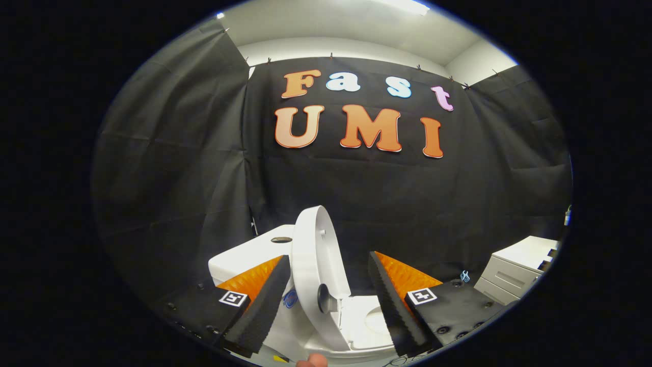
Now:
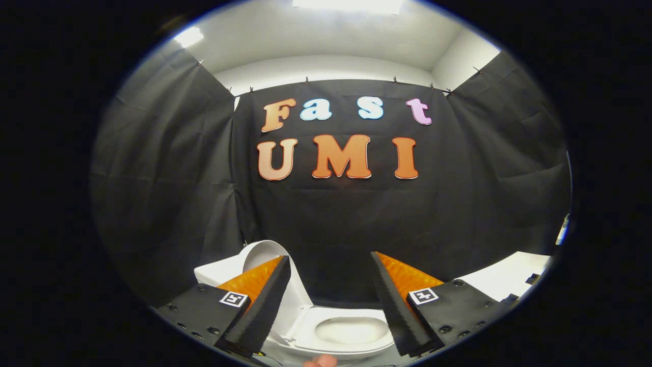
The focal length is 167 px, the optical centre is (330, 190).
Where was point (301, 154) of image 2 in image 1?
[327, 122]
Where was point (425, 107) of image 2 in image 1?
[447, 95]
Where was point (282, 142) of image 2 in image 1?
[306, 109]
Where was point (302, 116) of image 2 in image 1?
[329, 86]
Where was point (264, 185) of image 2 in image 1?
[279, 154]
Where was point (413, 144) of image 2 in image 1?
[439, 126]
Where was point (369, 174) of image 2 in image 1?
[399, 148]
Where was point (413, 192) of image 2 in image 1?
[438, 171]
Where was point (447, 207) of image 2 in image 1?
[466, 190]
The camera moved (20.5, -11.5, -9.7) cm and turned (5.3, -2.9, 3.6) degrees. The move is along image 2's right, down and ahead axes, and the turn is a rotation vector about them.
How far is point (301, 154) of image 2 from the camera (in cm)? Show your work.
Same point in image 1: (327, 122)
Lens distortion: too large to triangulate
Depth ≈ 111.1 cm
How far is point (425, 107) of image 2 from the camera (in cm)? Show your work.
Same point in image 1: (447, 95)
Lens distortion: too large to triangulate
Depth ≈ 108.3 cm
